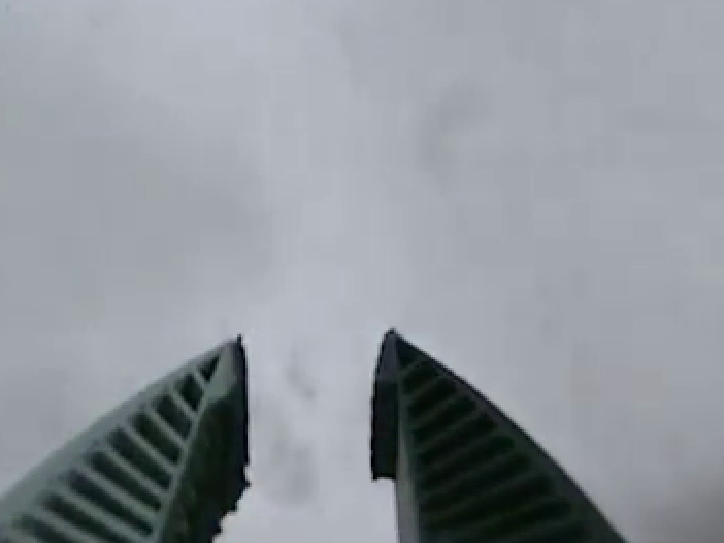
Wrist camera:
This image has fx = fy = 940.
Say the depth of point column 663, row 190. (Unit: centimetres) Tell me briefly.
I'd estimate 15.6 cm.
How much distance separates the camera from point column 110, row 230, in centimetres? Tell me briefly.
Its depth is about 14.4 cm.
Distance of point column 557, row 79 from the lens, in centimetres? Tell me briefly.
The depth is 15.2 cm.
I'd like to know the distance between point column 368, row 265 and point column 663, row 190. (Unit: centimetres) Tell me briefly.
The distance is about 4.9 cm.
distance camera point column 285, row 366
(Unit: centimetres) Tell me briefly.
It's roughly 15.0 cm from the lens.
quick q: point column 702, row 100 under 6 cm from the cam?
No
What distance separates point column 368, row 265 from the camera, in centimetres? Tell me briefly.
15.1 cm from the camera.
Work out how far point column 190, row 224 is from the camera's viewpoint. (Unit: centimetres) Tell me briefly.
14.6 cm or so.
